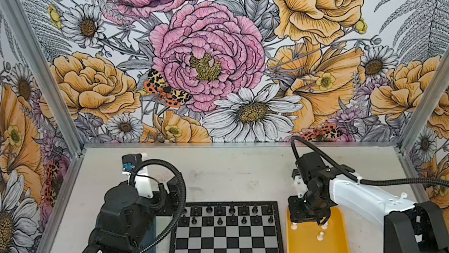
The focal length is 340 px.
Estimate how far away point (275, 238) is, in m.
0.978
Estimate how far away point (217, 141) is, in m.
1.277
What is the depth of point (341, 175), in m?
0.720
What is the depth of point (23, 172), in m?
0.955
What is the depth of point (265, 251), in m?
0.950
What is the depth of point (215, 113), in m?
1.177
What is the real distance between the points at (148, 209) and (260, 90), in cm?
61.0
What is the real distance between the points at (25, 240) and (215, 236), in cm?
53.1
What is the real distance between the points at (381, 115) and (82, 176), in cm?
103.9
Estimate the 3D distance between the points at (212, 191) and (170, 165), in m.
0.512
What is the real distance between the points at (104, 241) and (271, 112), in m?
0.748
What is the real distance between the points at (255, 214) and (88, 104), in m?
0.658
